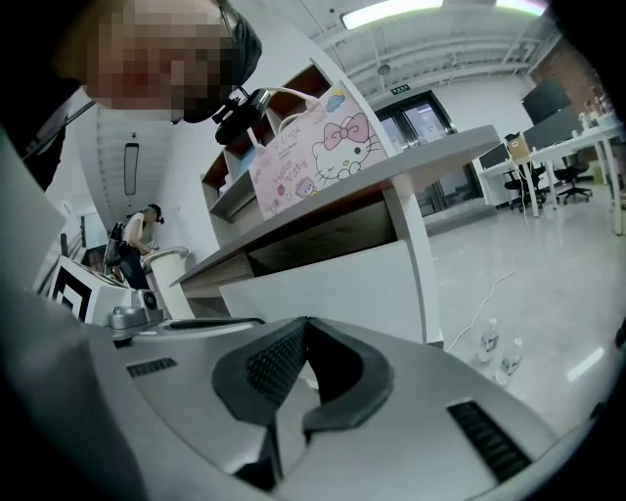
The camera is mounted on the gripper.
[INFO] sensor-to-spot at pixel (193,223) distance: 120.2 centimeters
[INFO] distance camera to the spot at pixel (398,230): 11.4 centimeters
[INFO] the spot at pixel (220,230) distance to camera: 80.7 centimeters
[INFO] nearer to lens (the spot at pixel (192,262) / the spot at pixel (216,179)): the spot at pixel (216,179)
